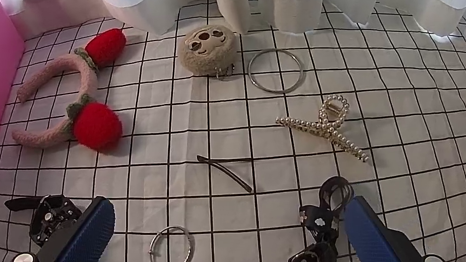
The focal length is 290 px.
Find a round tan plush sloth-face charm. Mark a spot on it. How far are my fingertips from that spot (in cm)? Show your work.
Where the fingertips would meet: at (232, 204), depth ≈ 12.9 cm
Round tan plush sloth-face charm: at (208, 48), depth ≈ 35.1 cm
Ahead = object depth - fingertip depth = 35.1 - 12.9 = 22.2 cm
Right of the fingertips ≈ -2.7 cm
Down from the fingertips ≈ -13.1 cm
Straight-line distance = sqrt(ahead^2 + right^2 + down^2) = sqrt(22.2^2 + (-2.7)^2 + (-13.1)^2) = 25.9 cm
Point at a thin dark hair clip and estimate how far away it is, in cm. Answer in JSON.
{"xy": [200, 159], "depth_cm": 31.5}
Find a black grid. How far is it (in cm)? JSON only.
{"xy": [451, 178], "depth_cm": 28.2}
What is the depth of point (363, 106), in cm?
34.1
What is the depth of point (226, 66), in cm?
36.6
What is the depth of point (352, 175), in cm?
30.1
